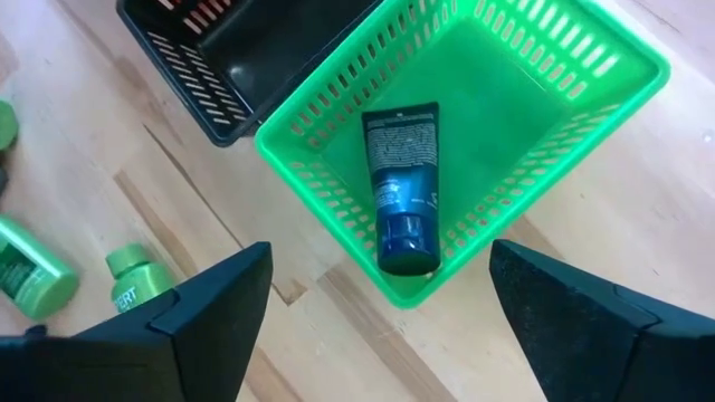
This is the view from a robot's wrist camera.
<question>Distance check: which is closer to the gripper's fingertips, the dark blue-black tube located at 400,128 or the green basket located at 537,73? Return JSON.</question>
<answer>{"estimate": "dark blue-black tube"}</answer>
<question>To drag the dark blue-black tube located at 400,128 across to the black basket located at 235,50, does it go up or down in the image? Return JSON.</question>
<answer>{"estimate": "up"}</answer>
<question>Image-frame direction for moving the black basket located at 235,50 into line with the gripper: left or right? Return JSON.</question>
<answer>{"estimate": "right"}</answer>
